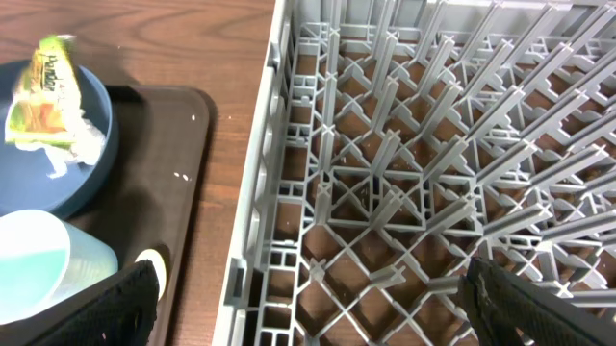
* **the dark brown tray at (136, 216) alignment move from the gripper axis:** 17.3 cm to the left; 10.2 cm down
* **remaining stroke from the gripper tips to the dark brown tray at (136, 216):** 19.5 cm
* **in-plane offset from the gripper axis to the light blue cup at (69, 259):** 16.5 cm to the left; 7.5 cm down
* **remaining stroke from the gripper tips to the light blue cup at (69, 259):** 9.9 cm
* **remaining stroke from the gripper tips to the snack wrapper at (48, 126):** 22.3 cm
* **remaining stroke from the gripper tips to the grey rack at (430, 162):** 20.3 cm
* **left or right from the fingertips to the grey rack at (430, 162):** right
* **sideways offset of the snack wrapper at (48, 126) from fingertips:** 25.5 cm to the left
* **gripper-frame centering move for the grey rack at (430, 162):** 11.8 cm to the right; 4.5 cm down
